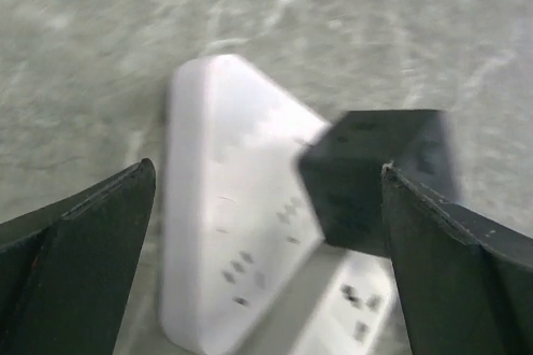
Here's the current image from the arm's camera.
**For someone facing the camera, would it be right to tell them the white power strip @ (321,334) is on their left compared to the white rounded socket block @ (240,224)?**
yes

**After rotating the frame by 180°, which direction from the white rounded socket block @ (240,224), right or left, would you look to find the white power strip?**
left

